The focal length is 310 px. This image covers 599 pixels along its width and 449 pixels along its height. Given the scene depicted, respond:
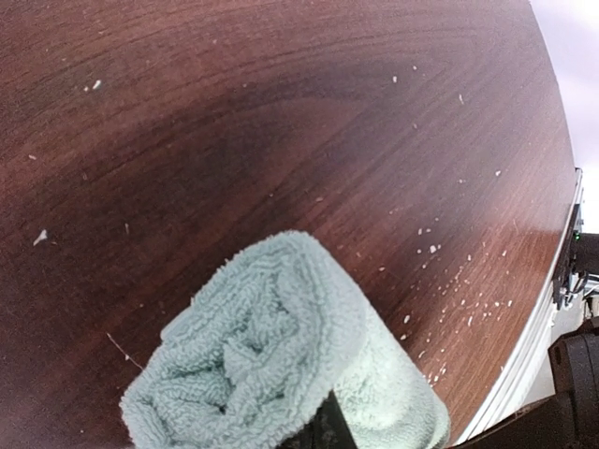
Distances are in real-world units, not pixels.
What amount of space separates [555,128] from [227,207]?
456 mm

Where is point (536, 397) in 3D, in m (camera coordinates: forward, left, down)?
(0.341, -0.343, 0.244)

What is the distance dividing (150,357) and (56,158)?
0.068 metres

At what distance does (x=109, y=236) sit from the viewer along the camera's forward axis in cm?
8.0

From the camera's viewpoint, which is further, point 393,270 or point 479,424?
point 479,424

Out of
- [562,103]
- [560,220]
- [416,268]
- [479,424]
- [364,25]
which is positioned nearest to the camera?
[364,25]

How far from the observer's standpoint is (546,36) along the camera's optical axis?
0.333 m

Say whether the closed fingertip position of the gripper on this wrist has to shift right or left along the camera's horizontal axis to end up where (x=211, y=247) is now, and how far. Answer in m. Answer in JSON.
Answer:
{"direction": "left", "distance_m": 0.032}

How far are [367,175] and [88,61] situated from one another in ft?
0.376

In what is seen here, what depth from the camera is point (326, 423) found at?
68 millimetres

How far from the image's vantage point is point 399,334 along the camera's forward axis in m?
0.150

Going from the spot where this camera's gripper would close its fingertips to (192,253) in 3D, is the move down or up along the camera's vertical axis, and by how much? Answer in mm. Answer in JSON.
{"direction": "up", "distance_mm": 47}

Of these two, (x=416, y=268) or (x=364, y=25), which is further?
(x=416, y=268)

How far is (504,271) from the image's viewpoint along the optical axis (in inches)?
8.77

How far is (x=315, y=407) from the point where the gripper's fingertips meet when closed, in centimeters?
2.8

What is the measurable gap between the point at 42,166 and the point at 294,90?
90 mm

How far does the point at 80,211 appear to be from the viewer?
0.075m

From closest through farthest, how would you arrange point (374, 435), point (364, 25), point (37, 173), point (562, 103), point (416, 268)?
point (37, 173) → point (374, 435) → point (364, 25) → point (416, 268) → point (562, 103)

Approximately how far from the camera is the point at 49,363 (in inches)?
2.71

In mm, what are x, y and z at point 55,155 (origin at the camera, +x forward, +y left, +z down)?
(69, 73, -23)

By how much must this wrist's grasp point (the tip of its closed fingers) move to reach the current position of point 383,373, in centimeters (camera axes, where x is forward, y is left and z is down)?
(1.2, -2.7, -0.2)

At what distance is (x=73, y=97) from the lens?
2.75 inches

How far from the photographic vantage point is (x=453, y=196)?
0.170 meters

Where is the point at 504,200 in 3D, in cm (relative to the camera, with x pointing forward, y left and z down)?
(21.5, -15.6, -2.6)

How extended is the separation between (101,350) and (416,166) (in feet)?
0.511

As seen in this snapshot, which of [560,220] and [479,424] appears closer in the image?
[479,424]

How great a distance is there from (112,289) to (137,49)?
0.076 metres
